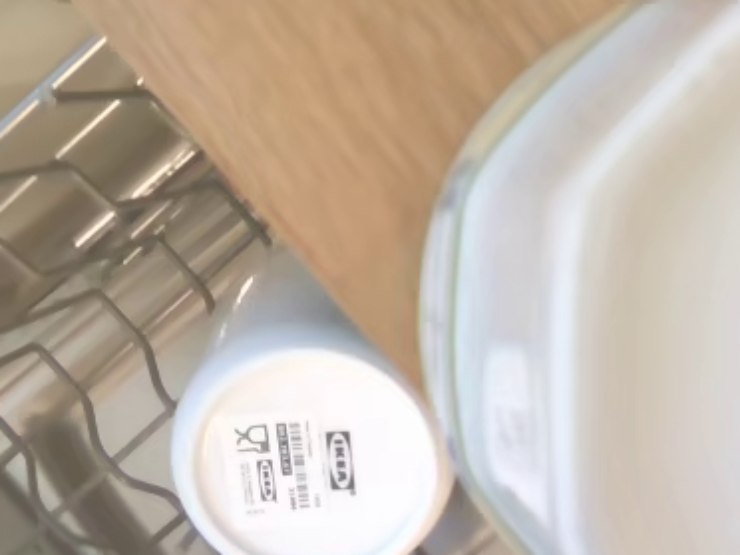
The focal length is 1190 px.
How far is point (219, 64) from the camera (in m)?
0.168
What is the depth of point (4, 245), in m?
0.391
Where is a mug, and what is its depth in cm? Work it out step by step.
Position in the image: (309, 460)
Edge pixels: (199, 367), (434, 520)
Span in pixels = √((434 - 199)² + (520 - 367)²) = 280 px
Physical span ≈ 8.9 cm
Depth = focal length × physical span / span in pixels = 1190 × 8.9 / 280 = 37.8 cm
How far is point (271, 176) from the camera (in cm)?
16.8
